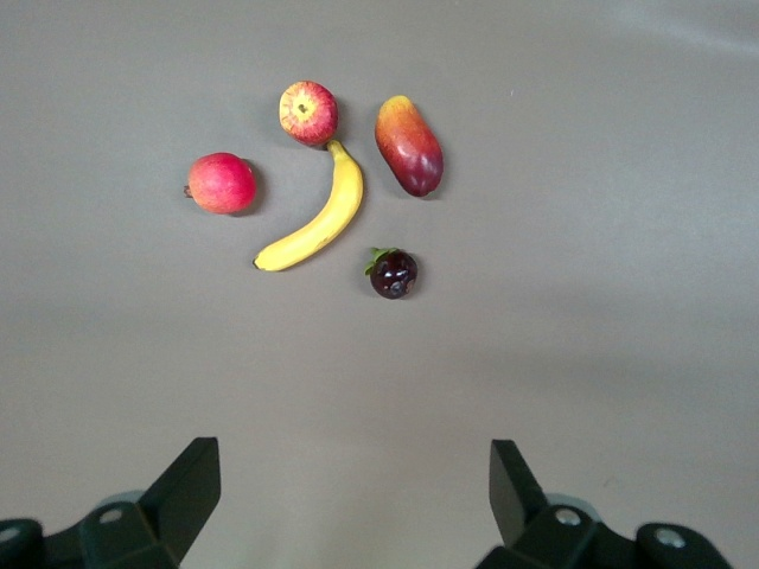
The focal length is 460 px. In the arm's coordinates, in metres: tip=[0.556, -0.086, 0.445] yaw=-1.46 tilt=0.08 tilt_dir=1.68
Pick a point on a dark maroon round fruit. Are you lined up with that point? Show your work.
Dark maroon round fruit: at (391, 272)
Going straight down, the gripper lands at: (402, 306)
Error right in the image: about -0.010 m
Error up in the image: about 0.048 m
Image right, in the arm's axes = (cos(yaw), sin(yaw)) = (cos(-1.46), sin(-1.46)) = (0.111, -0.994)
Image up, in the arm's axes = (-sin(yaw), cos(yaw)) = (0.994, 0.111)
Move = error right * image right + error up * image up = -0.010 * (0.111, -0.994) + 0.048 * (0.994, 0.111) = (0.047, 0.015) m
Goal = tip + move = (0.556, -0.086) + (0.047, 0.015) = (0.603, -0.071) m
Distance to move = sqrt(0.047^2 + 0.015^2) = 0.049 m
Lined up (within 0.02 m)? 0.049 >= 0.02, so no
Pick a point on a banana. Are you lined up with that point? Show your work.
Banana: at (317, 234)
Going straight down, the gripper lands at: (402, 306)
Error right in the image: about -0.102 m
Error up in the image: about 0.096 m
Image right, in the arm's axes = (cos(yaw), sin(yaw)) = (cos(-1.46), sin(-1.46)) = (0.111, -0.994)
Image up, in the arm's axes = (-sin(yaw), cos(yaw)) = (0.994, 0.111)
Move = error right * image right + error up * image up = -0.102 * (0.111, -0.994) + 0.096 * (0.994, 0.111) = (0.084, 0.112) m
Goal = tip + move = (0.556, -0.086) + (0.084, 0.112) = (0.640, 0.026) m
Distance to move = sqrt(0.084^2 + 0.112^2) = 0.140 m
Lined up (within 0.02 m)? 0.140 >= 0.02, so no
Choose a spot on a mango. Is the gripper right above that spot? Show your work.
Mango: at (407, 142)
Going straight down, the gripper lands at: (402, 306)
Error right in the image: about 0.012 m
Error up in the image: about 0.198 m
Image right, in the arm's axes = (cos(yaw), sin(yaw)) = (cos(-1.46), sin(-1.46)) = (0.111, -0.994)
Image up, in the arm's axes = (-sin(yaw), cos(yaw)) = (0.994, 0.111)
Move = error right * image right + error up * image up = 0.012 * (0.111, -0.994) + 0.198 * (0.994, 0.111) = (0.198, 0.010) m
Goal = tip + move = (0.556, -0.086) + (0.198, 0.010) = (0.754, -0.076) m
Distance to move = sqrt(0.198^2 + 0.010^2) = 0.198 m
Lined up (within 0.02 m)? 0.198 >= 0.02, so no
